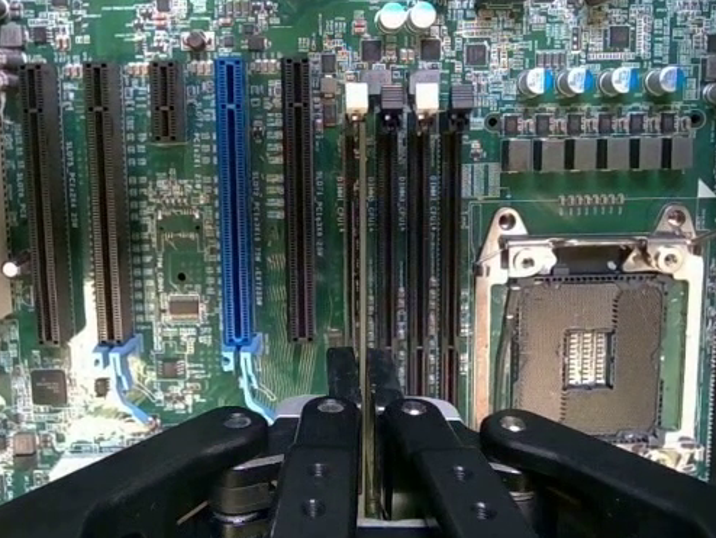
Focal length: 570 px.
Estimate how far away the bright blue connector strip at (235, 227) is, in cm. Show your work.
Physical size ~ 8.9 cm
Edge pixels: (230, 58), (239, 346)
Size in the image = sqrt((239 - 230)**2 + (346 - 58)**2) = 288 px
Depth = focal length * physical size / size in the image = 570 * 8.9 / 288 = 17.6 cm
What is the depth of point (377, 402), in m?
0.120
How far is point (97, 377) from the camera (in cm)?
19.2
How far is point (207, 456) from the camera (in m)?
0.092
